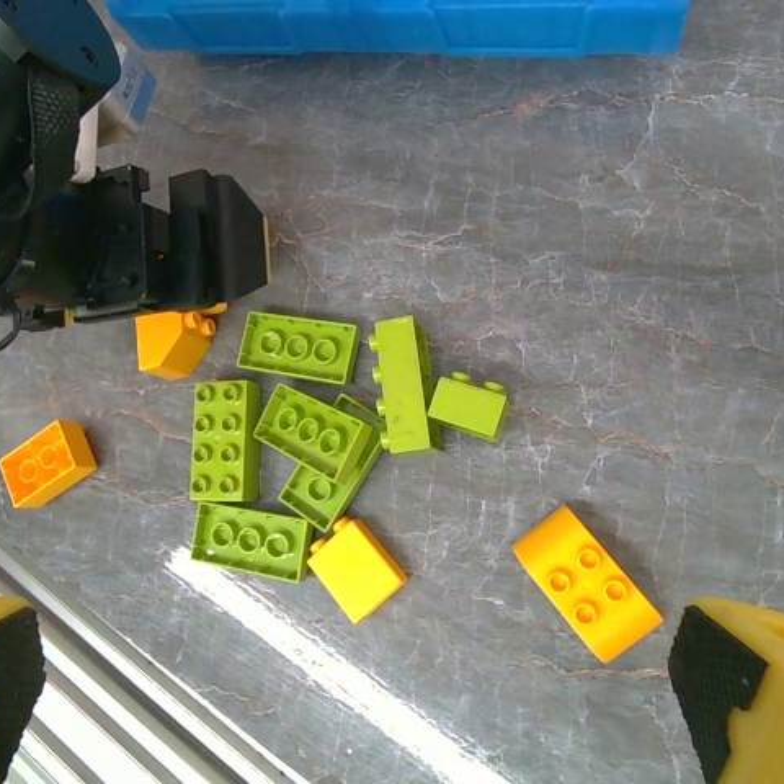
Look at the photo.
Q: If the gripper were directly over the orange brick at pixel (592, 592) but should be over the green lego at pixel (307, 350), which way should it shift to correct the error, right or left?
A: left
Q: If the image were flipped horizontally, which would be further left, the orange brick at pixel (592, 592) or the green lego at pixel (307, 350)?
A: the orange brick
